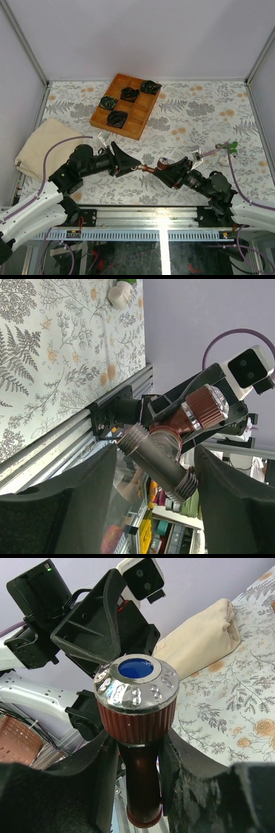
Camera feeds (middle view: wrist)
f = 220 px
How far would the fingers have to move in a straight line to touch the grey threaded pipe located at [158, 463], in mm? Tell me briefly.
21 millimeters in a straight line.

